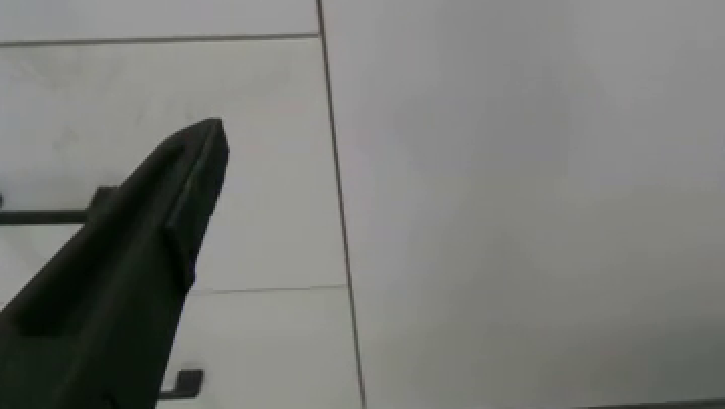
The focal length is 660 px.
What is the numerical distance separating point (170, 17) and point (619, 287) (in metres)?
0.388

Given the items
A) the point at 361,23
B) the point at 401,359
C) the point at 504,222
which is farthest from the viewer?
the point at 401,359

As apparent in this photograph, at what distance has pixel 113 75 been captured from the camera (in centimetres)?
38.8

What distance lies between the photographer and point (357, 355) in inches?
23.04

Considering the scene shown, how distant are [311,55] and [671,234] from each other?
30.1cm

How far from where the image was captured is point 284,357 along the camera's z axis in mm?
583

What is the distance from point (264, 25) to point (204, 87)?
0.056 m

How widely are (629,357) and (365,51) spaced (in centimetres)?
40.2

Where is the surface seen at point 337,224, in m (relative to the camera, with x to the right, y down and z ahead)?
(-0.017, 0.014, 0.472)

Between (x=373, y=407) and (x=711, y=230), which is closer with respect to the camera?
(x=711, y=230)

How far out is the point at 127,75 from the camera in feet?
1.273

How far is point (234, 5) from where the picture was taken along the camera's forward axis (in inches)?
14.03

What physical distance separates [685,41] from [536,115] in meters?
0.097

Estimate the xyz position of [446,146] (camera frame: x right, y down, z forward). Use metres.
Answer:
(0.054, -0.037, 0.423)

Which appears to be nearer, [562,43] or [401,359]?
[562,43]

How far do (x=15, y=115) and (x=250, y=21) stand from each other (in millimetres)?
156

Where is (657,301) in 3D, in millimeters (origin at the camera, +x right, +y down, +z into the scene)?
(248, 82, 538)

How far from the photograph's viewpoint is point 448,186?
17.59 inches

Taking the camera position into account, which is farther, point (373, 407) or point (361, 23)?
point (373, 407)

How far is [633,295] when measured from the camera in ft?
1.742

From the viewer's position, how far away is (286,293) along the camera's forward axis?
0.522 meters

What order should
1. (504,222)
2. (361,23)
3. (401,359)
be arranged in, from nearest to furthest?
1. (361,23)
2. (504,222)
3. (401,359)

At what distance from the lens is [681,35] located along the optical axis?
364mm
